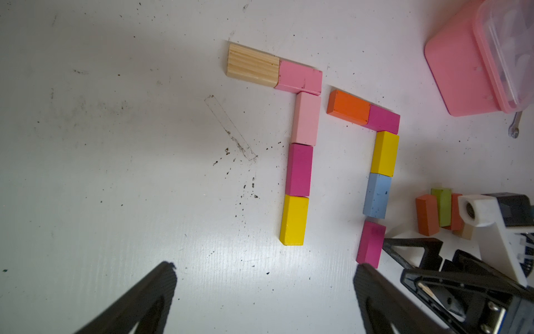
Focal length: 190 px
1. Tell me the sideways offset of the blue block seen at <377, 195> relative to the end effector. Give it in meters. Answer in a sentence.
The horizontal offset in the image from the tool tip to the blue block seen at <377, 195> is 0.164 meters to the right.
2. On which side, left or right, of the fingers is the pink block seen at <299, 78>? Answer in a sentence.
Aligning the TCP with the pink block seen at <299, 78> requires a shift to the right.
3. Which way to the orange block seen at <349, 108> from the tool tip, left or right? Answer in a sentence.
Horizontally, the orange block seen at <349, 108> is offset from the gripper to the right.
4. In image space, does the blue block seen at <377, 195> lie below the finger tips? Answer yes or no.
No.
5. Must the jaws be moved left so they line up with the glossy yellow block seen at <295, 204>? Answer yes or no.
no
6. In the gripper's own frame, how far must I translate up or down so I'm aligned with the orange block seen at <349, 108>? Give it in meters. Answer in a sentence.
The up/down offset of the orange block seen at <349, 108> from the tool axis, in the tool frame, is 0.039 meters up.
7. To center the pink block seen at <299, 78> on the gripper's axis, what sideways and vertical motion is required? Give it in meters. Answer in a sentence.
To line the gripper up with the pink block seen at <299, 78> in its own frame, it should move 0.042 meters to the right and 0.075 meters up.
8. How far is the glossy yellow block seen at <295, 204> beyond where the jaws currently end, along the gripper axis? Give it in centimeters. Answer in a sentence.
Only counting the approach direction, the glossy yellow block seen at <295, 204> is forward of the fingertip plane by 12.5 centimeters.
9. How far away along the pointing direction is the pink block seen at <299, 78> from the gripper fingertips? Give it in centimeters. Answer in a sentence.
The pink block seen at <299, 78> lies ahead of the gripper tips, along the gripper axis, by 19.0 centimeters.
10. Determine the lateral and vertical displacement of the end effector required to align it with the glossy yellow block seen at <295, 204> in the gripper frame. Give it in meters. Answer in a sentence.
The alignment correction needed for the glossy yellow block seen at <295, 204> in the end effector's frame is 0.037 meters to the right and 0.057 meters down.
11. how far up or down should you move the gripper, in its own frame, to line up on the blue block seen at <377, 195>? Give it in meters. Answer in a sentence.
The TCP, moving up or down in the tool frame to center on the blue block seen at <377, 195>, needs to go 0.071 meters down.
